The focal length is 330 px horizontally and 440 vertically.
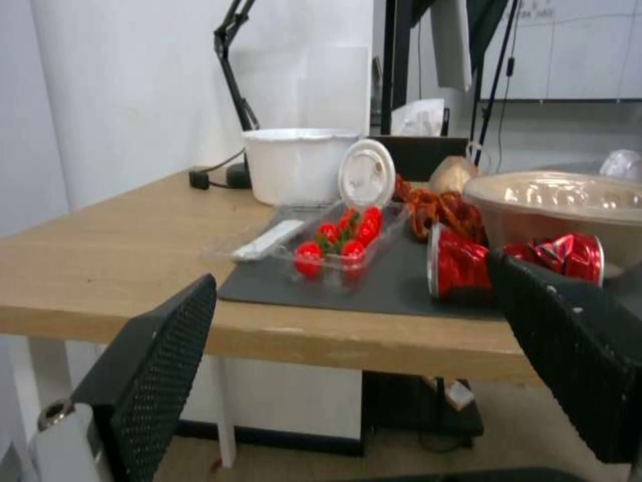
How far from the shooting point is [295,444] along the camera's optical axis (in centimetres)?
110.3

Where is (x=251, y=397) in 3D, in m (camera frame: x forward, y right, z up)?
(1.081, -0.239, -0.373)

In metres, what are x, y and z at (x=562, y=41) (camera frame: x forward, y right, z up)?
(2.291, 1.691, 1.104)

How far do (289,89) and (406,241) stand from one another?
1.789ft

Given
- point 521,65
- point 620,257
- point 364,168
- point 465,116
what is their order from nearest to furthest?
1. point 620,257
2. point 364,168
3. point 521,65
4. point 465,116

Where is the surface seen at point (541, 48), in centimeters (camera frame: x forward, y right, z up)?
(231.1, 155.8, 107.4)

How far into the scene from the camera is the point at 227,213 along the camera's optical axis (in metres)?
0.53

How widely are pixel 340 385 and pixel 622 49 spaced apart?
275.7cm

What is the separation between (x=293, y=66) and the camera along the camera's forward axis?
81.5 centimetres

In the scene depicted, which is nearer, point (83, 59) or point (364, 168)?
point (364, 168)

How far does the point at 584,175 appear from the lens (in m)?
0.38

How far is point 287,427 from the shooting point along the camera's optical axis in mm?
1098

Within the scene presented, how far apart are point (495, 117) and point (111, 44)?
279.6 centimetres

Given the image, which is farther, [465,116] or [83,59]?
[465,116]

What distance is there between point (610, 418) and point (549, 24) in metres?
2.94

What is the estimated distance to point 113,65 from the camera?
2.826 feet

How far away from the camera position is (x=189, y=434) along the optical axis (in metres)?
1.14

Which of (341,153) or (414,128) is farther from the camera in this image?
(414,128)

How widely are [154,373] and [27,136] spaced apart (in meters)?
1.07

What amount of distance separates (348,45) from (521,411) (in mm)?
1206

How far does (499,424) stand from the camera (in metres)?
1.22

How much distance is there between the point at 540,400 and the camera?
4.321ft

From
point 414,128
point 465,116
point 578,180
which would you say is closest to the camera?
point 578,180
